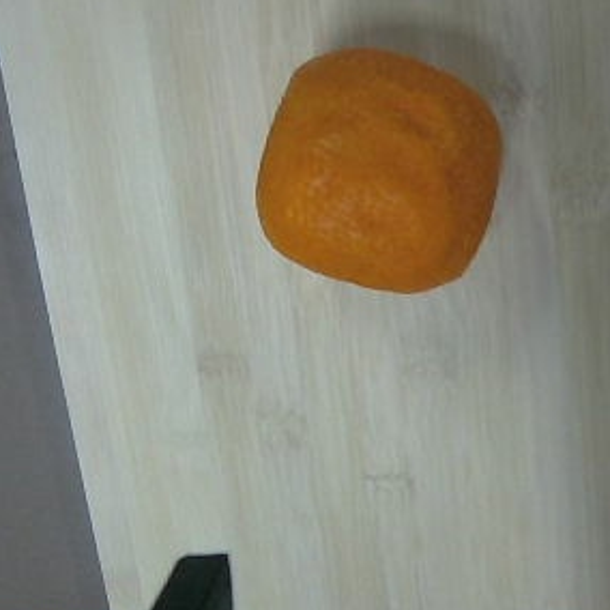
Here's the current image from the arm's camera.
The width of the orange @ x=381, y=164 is 6.9 cm.
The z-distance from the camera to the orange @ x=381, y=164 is 27.8 cm.
